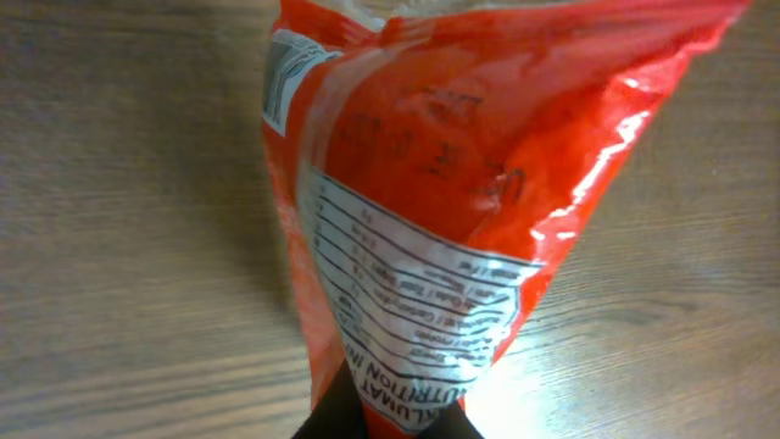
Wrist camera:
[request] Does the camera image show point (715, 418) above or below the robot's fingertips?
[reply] below
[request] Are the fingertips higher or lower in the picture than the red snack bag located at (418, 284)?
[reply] lower
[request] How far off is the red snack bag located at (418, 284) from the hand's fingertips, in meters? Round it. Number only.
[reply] 0.04
